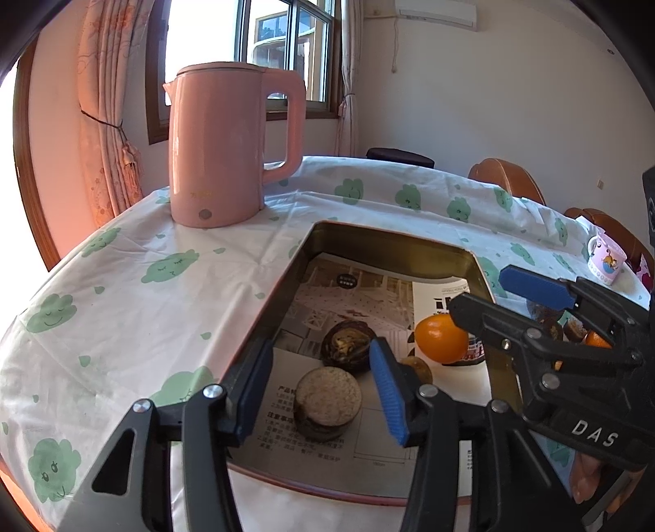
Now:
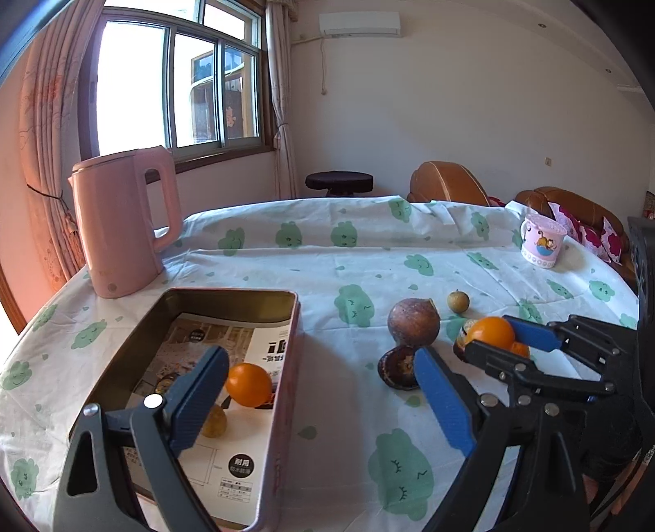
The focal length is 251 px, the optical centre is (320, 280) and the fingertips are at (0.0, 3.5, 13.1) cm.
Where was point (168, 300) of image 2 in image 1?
[316, 234]
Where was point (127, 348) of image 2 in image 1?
[283, 282]
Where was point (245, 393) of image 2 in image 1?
[452, 346]
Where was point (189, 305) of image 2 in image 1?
[334, 245]
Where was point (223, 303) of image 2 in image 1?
[376, 248]
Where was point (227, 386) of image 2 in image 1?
[423, 338]
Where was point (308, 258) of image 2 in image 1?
[432, 224]
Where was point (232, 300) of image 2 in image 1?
[388, 247]
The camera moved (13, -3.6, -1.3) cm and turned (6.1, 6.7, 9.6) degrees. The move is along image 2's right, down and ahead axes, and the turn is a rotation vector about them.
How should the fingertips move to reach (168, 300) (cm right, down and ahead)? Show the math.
In image 1: (316, 234)
Lens distortion: too large to triangulate
Depth ≈ 23.5 cm
Right of the camera ≈ -16.4 cm
Down from the camera ≈ 2.2 cm
Offset = (right, down, depth) − fingertips = (-16.4, 2.2, 23.5) − (0.0, 3.5, 13.1) = (-16.4, -1.3, 10.4) cm
Between the fingers? no
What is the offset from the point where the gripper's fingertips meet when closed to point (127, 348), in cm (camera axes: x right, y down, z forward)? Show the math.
In image 1: (283, 282)
Lens distortion: too large to triangulate
Depth ≈ 16.7 cm
Right of the camera ≈ -17.1 cm
Down from the camera ≈ 6.1 cm
Offset = (right, down, depth) − fingertips = (-17.1, 6.1, 16.7) − (0.0, 3.5, 13.1) = (-17.1, 2.6, 3.6) cm
Between the fingers? no
